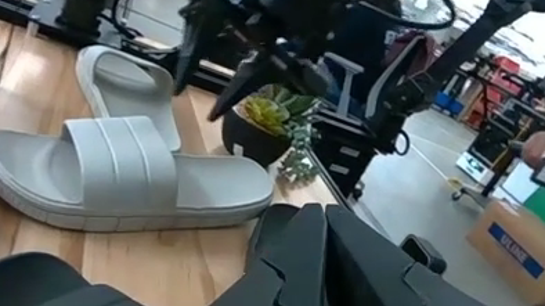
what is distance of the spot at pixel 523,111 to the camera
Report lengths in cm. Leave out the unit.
397
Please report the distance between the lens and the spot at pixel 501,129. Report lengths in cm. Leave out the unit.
446
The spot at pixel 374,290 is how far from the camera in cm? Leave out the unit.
6
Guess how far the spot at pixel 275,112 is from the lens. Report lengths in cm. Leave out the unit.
57
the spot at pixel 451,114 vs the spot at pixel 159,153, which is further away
spot at pixel 451,114
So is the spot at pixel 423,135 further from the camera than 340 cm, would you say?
Yes
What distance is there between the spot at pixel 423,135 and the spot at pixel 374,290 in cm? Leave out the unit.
533
